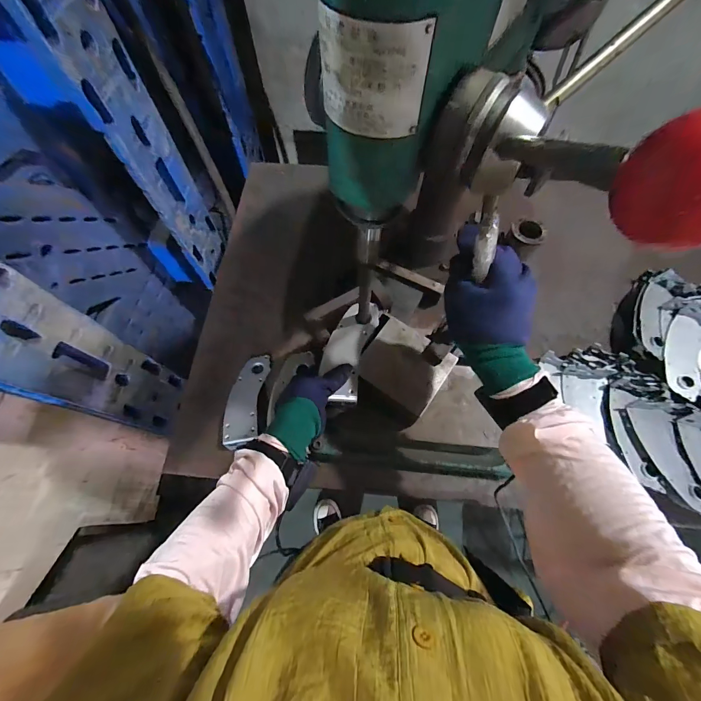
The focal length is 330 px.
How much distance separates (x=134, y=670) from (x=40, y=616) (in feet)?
2.551

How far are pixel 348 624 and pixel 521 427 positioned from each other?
220 millimetres

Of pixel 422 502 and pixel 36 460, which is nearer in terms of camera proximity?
pixel 36 460

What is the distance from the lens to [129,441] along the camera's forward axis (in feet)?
3.181

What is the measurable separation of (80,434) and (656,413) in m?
1.206

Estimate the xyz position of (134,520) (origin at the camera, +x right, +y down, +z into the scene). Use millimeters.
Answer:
(-689, 542, 1067)

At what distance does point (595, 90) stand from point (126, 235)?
1234 millimetres

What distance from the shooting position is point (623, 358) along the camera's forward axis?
64.8cm

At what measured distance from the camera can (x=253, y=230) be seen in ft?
2.330

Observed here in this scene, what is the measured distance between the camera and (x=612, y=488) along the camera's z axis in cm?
27.9

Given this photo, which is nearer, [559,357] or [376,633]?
[376,633]

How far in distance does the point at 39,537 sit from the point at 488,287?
1.007 m

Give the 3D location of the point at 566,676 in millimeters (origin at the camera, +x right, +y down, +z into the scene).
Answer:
(128, 193, 198)

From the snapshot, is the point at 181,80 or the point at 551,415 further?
the point at 181,80

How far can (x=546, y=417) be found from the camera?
12.07 inches

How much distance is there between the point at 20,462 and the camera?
2.212 feet

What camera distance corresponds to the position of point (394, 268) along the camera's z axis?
62.7 centimetres

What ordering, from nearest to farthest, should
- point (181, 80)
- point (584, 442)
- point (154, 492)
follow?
1. point (584, 442)
2. point (181, 80)
3. point (154, 492)

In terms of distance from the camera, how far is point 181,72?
82.2cm

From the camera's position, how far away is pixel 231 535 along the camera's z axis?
34.6cm

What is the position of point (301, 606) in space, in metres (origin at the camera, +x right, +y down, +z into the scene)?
(-0.033, 0.173, 0.226)

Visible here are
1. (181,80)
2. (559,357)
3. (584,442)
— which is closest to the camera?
(584,442)

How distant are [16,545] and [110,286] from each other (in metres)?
0.561
